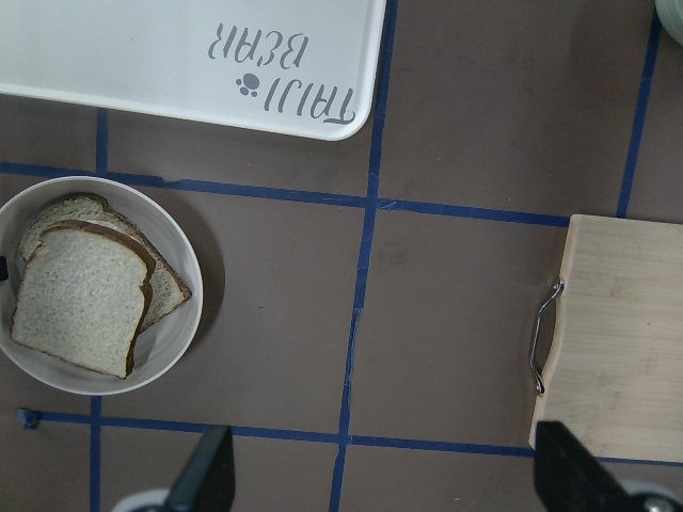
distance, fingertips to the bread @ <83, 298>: 36 cm
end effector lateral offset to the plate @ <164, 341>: 18 cm to the left
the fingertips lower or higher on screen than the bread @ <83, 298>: lower
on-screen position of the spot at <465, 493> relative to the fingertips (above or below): below
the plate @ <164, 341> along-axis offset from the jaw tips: 30 cm
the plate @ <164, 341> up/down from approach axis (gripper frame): 6 cm down
